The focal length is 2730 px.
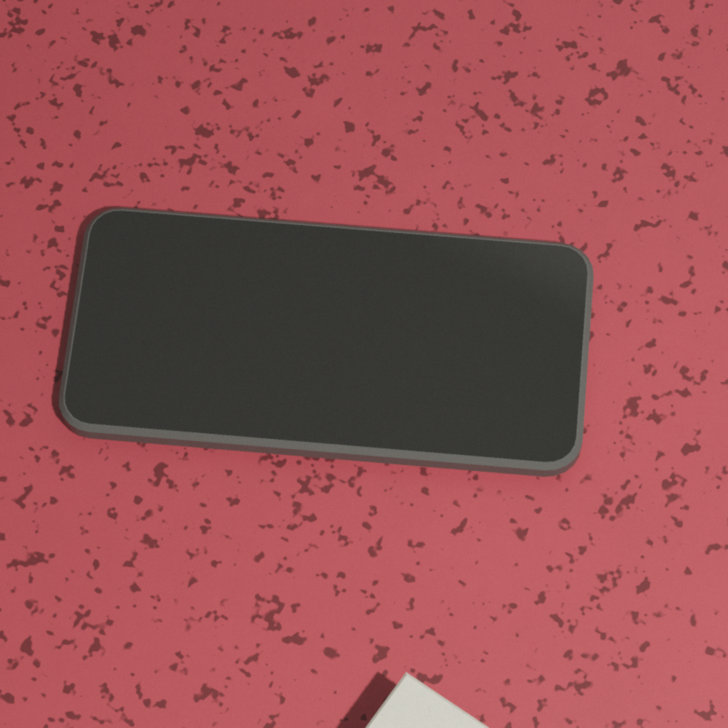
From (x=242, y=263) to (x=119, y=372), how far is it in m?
0.050

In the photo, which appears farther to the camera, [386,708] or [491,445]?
[491,445]

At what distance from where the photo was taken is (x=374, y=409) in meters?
0.798

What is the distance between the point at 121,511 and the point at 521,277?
0.138 metres

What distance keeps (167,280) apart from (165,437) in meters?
0.050

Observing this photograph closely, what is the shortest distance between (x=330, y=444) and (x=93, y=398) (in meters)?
0.071

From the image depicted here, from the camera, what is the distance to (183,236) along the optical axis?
822 mm

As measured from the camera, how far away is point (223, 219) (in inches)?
32.45

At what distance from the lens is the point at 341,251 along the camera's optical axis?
0.819 meters

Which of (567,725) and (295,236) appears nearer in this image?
(567,725)

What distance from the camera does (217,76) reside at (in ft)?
2.804

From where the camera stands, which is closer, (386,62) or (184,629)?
(184,629)

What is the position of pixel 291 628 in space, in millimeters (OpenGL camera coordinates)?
(-21, -76, -779)

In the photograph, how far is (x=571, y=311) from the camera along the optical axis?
81.0cm

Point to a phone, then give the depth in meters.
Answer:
[330, 341], 0.807 meters

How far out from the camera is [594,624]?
77.8 centimetres

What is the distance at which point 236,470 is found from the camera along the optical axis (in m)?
0.799

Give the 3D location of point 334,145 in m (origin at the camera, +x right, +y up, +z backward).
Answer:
(-0.009, 0.067, -0.844)
